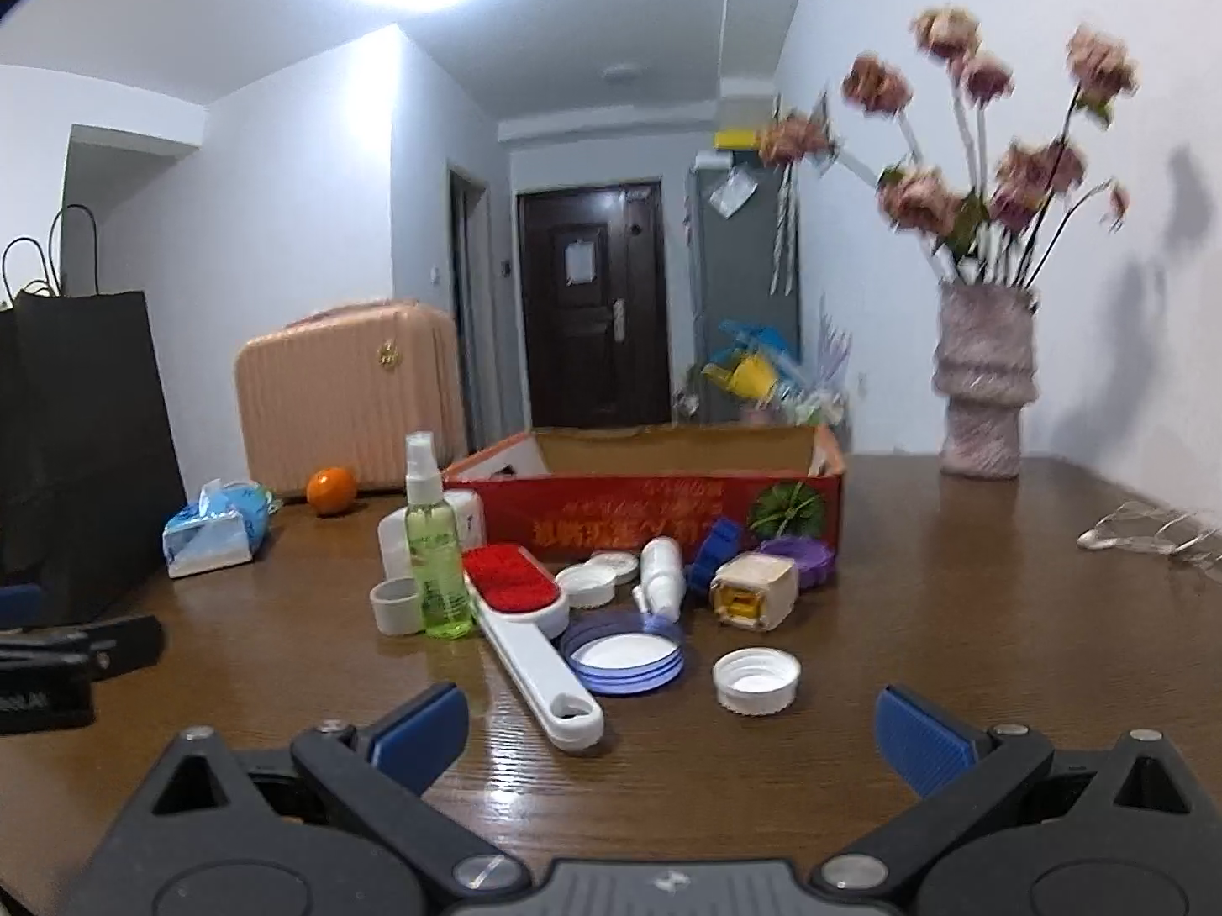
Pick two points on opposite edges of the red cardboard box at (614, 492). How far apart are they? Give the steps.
True size ≈ 28.3 cm
Endpoints: (477, 492), (841, 492)
Size in the image = 841 - 477 = 364 px
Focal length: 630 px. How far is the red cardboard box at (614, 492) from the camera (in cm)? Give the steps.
Distance = focal length * true size / size in the image = 630 * 28.3 / 364 = 49.0 cm
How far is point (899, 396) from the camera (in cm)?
164.5
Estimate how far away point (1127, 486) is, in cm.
66.0
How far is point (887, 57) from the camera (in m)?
1.269
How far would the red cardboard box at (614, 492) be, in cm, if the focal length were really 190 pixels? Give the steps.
Distance = focal length * true size / size in the image = 190 * 28.3 / 364 = 14.8 cm
